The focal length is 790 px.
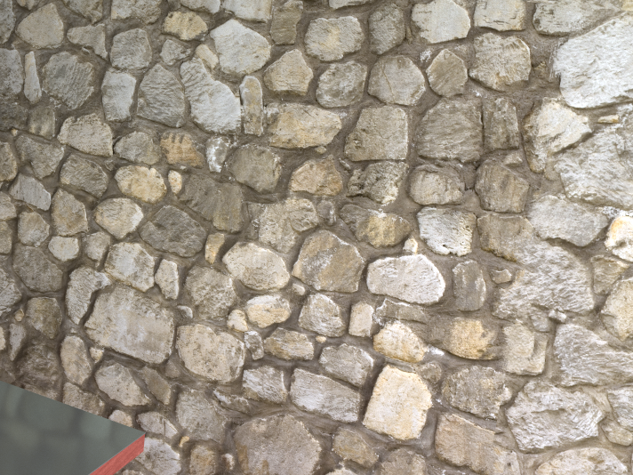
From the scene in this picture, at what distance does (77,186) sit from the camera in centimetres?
252

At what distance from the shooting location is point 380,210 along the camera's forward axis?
2148 millimetres

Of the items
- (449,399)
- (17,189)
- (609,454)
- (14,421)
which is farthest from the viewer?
(17,189)

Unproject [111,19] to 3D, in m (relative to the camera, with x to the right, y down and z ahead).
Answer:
(-0.63, -0.67, 2.35)

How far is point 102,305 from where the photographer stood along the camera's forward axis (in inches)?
100

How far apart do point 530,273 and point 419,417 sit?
1.71 feet

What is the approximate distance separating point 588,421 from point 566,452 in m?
0.10

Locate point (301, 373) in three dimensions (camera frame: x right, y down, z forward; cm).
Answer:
(-4, 40, 234)

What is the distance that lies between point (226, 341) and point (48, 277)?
2.26 ft

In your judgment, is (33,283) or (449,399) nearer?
(449,399)

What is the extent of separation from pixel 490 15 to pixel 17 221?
5.49ft

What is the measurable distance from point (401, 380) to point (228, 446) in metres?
0.63

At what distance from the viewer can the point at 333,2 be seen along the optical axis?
2.08m

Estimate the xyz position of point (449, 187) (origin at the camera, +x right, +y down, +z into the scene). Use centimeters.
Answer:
(35, -13, 207)

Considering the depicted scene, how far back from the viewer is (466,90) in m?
2.02

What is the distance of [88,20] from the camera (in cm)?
238

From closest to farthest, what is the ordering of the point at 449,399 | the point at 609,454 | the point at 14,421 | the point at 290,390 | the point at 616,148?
the point at 14,421
the point at 616,148
the point at 609,454
the point at 449,399
the point at 290,390

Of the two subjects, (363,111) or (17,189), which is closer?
(363,111)

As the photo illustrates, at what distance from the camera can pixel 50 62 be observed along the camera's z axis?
246cm

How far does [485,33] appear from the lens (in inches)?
77.7

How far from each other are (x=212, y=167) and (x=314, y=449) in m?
0.89

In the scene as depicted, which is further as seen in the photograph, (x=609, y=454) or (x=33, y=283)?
(x=33, y=283)

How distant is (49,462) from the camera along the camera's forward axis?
142 centimetres
